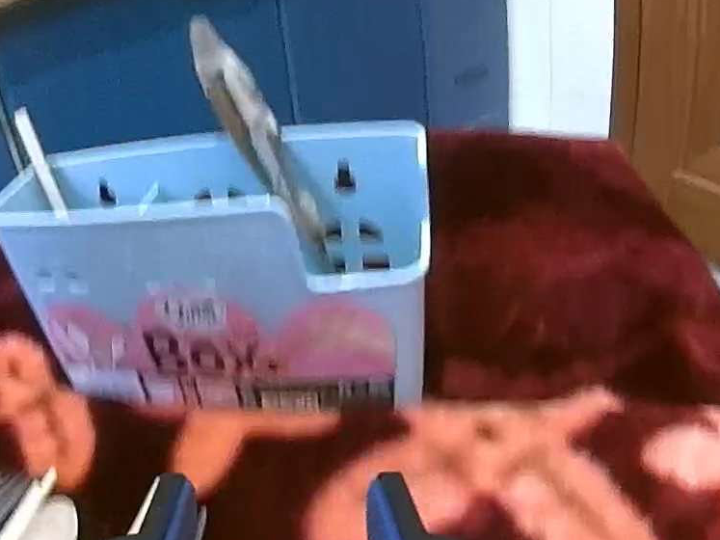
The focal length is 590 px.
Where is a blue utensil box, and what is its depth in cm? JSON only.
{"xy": [176, 285], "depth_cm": 23.5}
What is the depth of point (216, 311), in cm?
23.9
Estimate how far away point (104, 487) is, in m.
0.247
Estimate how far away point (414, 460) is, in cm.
23.3
